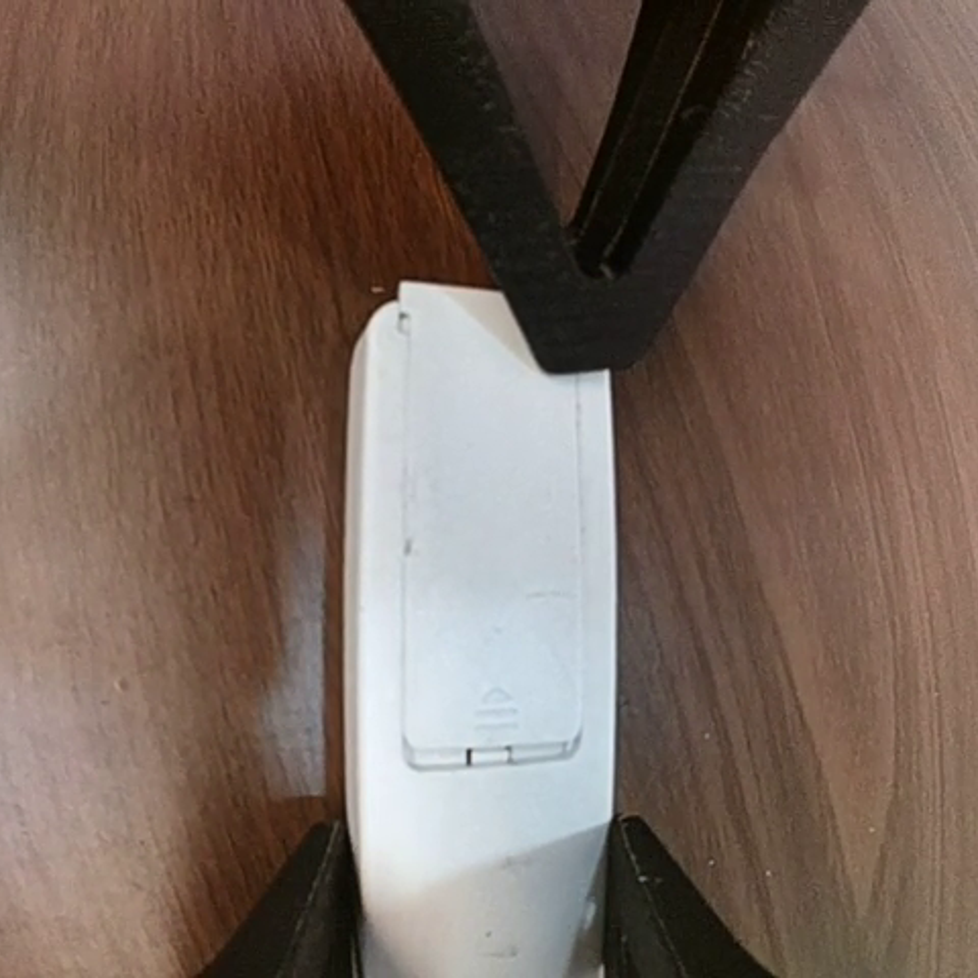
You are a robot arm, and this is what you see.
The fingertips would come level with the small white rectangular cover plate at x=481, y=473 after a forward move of 1.8 centimetres.
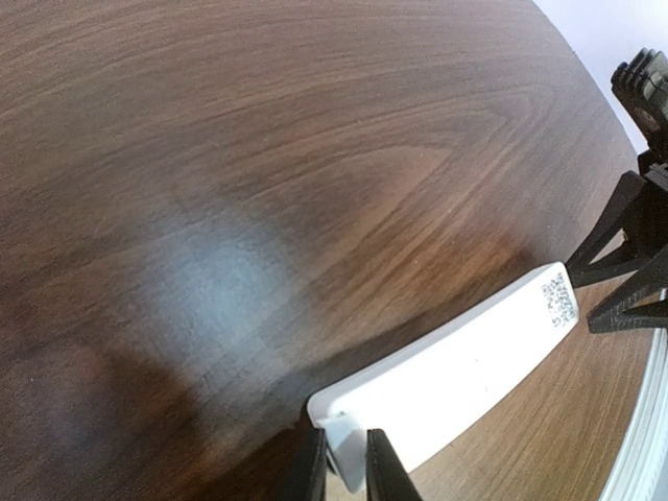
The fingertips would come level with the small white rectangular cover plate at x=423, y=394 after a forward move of 1.7 centimetres.
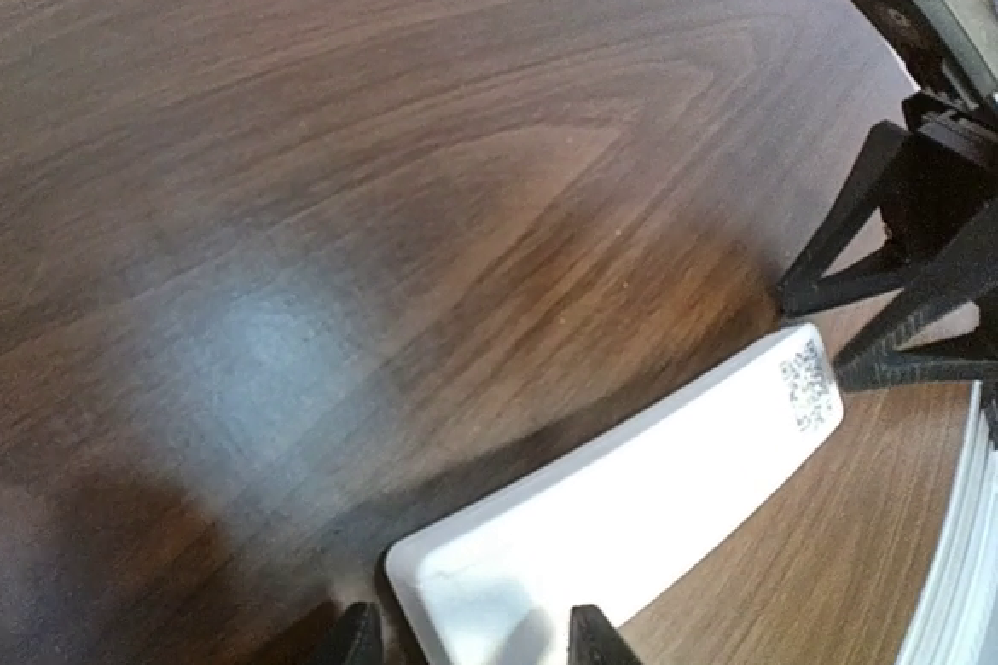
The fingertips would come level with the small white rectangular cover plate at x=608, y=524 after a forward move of 2.1 centimetres.
